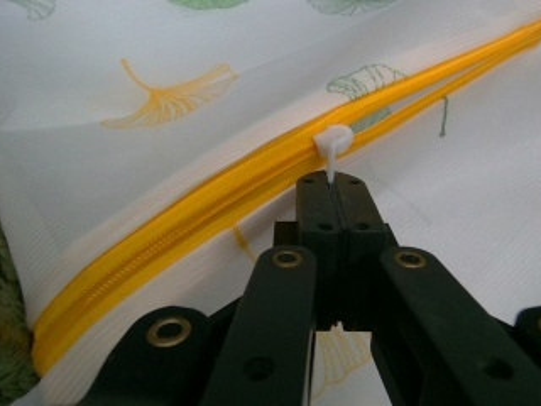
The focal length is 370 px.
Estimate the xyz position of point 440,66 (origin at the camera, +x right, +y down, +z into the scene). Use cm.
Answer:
(7.6, -6.1, 15.6)

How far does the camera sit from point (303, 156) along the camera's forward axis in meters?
0.12

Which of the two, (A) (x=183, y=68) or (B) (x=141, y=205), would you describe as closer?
(B) (x=141, y=205)

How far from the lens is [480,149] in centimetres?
16.7

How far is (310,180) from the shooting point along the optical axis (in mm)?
108

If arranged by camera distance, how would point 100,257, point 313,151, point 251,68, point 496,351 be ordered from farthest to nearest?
1. point 251,68
2. point 313,151
3. point 100,257
4. point 496,351

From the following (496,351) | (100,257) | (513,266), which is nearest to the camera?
(496,351)

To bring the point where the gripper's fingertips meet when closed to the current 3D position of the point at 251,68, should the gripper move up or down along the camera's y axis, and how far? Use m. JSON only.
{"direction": "up", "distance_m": 0.061}

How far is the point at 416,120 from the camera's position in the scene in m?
0.16

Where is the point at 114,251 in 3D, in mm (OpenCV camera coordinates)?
(-41, 13, 100)

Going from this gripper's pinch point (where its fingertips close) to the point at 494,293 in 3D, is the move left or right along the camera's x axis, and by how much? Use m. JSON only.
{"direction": "right", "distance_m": 0.073}

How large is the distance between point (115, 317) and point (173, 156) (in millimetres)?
59

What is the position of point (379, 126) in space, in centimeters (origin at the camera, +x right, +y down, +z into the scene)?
(4.6, -3.2, 15.0)

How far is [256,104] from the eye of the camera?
0.17 meters

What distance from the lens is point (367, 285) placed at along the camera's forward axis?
0.08 meters

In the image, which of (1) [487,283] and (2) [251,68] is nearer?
(1) [487,283]

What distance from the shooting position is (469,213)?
0.504 ft

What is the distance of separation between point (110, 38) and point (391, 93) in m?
0.14

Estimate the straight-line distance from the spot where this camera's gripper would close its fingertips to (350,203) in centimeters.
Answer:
1.6

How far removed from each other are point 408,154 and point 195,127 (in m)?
0.09

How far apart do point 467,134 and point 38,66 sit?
19.8cm

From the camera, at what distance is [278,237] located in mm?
93

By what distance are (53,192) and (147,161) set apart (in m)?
0.03

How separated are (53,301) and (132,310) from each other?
18 mm

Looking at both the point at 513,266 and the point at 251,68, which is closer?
the point at 513,266

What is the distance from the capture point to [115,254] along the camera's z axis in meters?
0.10

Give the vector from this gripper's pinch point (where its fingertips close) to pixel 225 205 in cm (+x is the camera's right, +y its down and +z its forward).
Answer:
(-2.8, 0.5, 0.2)
